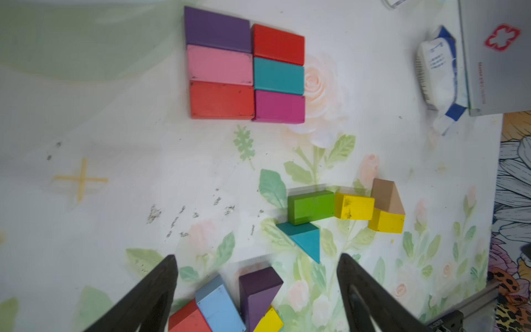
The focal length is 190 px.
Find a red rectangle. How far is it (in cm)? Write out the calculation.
Position in the image: (277, 45)
Opposite edges: (275, 60), (281, 30)
Apparent size = √((281 - 275)² + (60 - 30)²) = 31 px
Real size ≈ 3.1 cm
Depth = focal length × real size / apparent size = 190 × 3.1 / 31 = 19.0 cm
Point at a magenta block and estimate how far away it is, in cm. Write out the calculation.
Position in the image: (279, 107)
Opposite edges: (278, 122), (280, 93)
Apparent size = √((280 - 278)² + (122 - 93)²) = 29 px
Real size ≈ 2.9 cm
Depth = focal length × real size / apparent size = 190 × 2.9 / 29 = 19.0 cm
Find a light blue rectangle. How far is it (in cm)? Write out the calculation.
Position in the image: (279, 76)
Opposite edges: (276, 91), (280, 62)
Apparent size = √((280 - 276)² + (91 - 62)²) = 29 px
Real size ≈ 3.0 cm
Depth = focal length × real size / apparent size = 190 × 3.0 / 29 = 19.7 cm
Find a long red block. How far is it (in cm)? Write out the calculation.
Position in the image: (218, 100)
Opposite edges: (190, 99), (254, 101)
Apparent size = √((254 - 190)² + (101 - 99)²) = 64 px
Real size ≈ 5.9 cm
Depth = focal length × real size / apparent size = 190 × 5.9 / 64 = 17.5 cm
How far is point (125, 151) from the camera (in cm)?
15.9
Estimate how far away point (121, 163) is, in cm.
15.9
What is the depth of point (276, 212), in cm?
22.0
